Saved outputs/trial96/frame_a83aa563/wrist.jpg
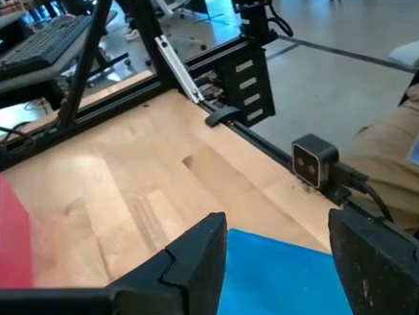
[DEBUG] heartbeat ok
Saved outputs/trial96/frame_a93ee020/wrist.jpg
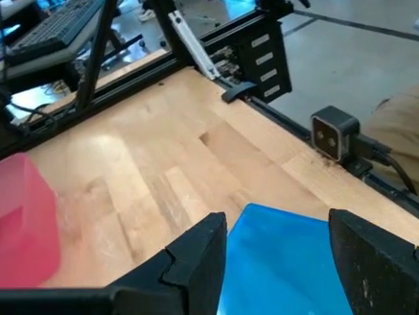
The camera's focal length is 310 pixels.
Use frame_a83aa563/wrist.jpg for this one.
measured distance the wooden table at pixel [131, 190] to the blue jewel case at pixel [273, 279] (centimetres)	24.8
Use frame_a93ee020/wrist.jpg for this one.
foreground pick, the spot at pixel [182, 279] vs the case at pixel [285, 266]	spot at pixel [182, 279]
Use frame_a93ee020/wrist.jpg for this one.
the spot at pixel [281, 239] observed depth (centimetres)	26.9
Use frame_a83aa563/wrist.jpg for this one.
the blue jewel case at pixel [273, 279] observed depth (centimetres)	25.8
